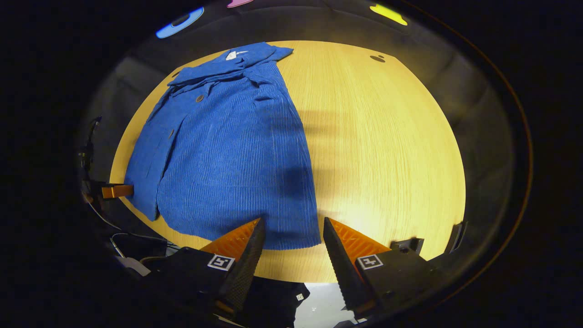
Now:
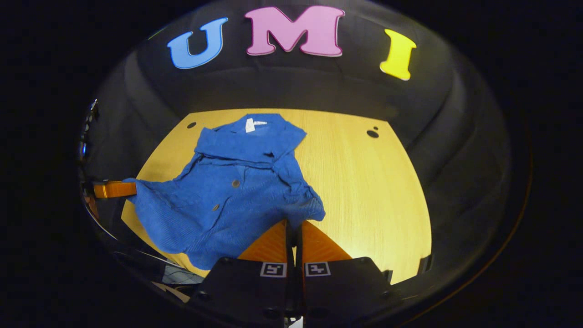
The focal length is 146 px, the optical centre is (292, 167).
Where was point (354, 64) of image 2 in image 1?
out of view
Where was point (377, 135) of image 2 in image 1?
[383, 61]
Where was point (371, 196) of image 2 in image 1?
[381, 107]
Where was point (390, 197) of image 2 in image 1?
[407, 115]
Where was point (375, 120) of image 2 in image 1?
[379, 52]
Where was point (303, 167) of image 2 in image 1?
[285, 74]
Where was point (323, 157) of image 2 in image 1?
[312, 67]
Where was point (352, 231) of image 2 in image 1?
[358, 147]
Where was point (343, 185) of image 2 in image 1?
[339, 90]
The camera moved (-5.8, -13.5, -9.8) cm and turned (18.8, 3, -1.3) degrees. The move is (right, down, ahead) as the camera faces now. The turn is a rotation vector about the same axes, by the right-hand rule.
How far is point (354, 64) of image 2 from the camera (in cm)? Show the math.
Match in image 1: out of view, so can't triangulate
Depth by eye: about 38.8 cm
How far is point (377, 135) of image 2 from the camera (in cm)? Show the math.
Match in image 1: (383, 61)
Lens distortion: too large to triangulate
Depth by eye: about 53.2 cm
